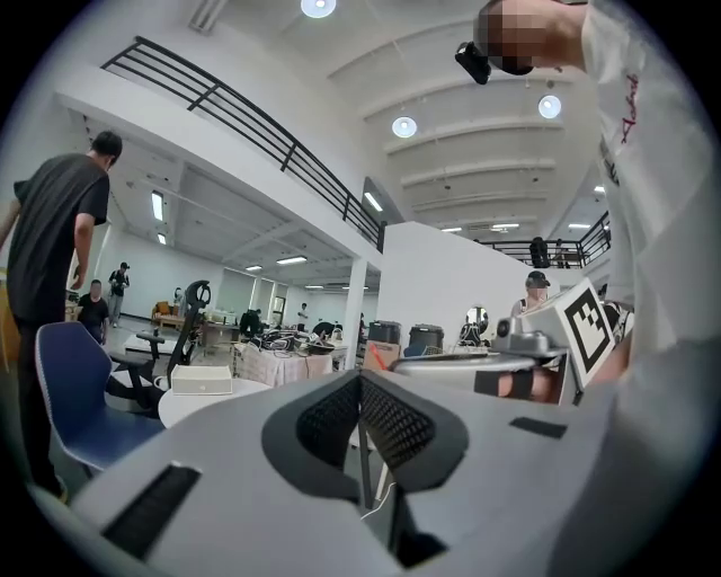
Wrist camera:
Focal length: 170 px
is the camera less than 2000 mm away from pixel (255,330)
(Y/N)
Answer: N
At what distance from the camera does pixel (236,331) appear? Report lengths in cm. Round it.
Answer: 364 cm
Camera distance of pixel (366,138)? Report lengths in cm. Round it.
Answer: 401 cm
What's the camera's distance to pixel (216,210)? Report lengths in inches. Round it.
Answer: 98 in
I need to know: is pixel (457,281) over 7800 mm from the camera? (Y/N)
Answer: N
